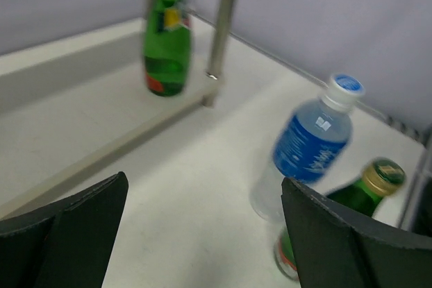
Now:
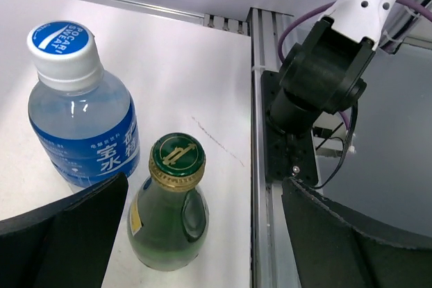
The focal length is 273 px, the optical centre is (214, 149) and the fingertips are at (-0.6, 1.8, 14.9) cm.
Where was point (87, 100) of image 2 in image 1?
[334, 119]
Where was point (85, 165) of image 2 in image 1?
[304, 156]
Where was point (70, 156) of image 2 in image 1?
[303, 146]
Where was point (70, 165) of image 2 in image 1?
[295, 153]
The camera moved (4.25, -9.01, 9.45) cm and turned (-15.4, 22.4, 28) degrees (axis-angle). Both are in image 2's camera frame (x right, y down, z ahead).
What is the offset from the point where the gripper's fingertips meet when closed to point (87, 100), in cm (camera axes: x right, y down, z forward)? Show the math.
Same point in image 1: (334, 119)
Lens distortion: small
Without the rotation = (334, 119) rotated by (15.4, -22.4, -28) degrees = (183, 19)
Parallax in x = 183 - 87 = 96 px
Pixels from centre = 183 - 214 = -31 px
Depth = (focal length * move right - pixels from centre * move ahead) / parallax = (273 * 4.25 - (-31) * 9.45) / 96 = (1160.25 - (-292.95)) / 96 = 1453.2 / 96 = 15.1 cm
Right of the camera = (x - centre x) * depth / focal length = (87 - 214) * 15.1 / 273 = -7.0 cm
Down from the camera = (y - centre y) * depth / focal length = (100 - 149) * 15.1 / 273 = -2.7 cm
Offset = (right, down, depth) - fingertips = (-7.0, -2.7, 15.1) - (-0.6, 1.8, 14.9) = (-6.4, -4.5, 0.2) cm
Between the fingers? no
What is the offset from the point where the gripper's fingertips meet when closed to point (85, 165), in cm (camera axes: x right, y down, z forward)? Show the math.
Same point in image 1: (304, 156)
Lens distortion: small
Without the rotation = (304, 156) rotated by (15.4, -22.4, -28) degrees = (174, 67)
Parallax in y = 67 - 165 = -98 px
Pixels from centre = 67 - 149 = -82 px
Depth = (focal length * move down - pixels from centre * move ahead) / parallax = (273 * (-9.01) - (-82) * 9.45) / (-98) = (-2459.73 - (-774.9)) / (-98) = -1684.83 / (-98) = 17.2 cm
Right of the camera = (x - centre x) * depth / focal length = (85 - 214) * 17.2 / 273 = -8.1 cm
Down from the camera = (y - centre y) * depth / focal length = (165 - 149) * 17.2 / 273 = 1.0 cm
Offset = (right, down, depth) - fingertips = (-8.1, 1.0, 17.2) - (-0.6, 1.8, 14.9) = (-7.5, -0.8, 2.3) cm
Between the fingers? no
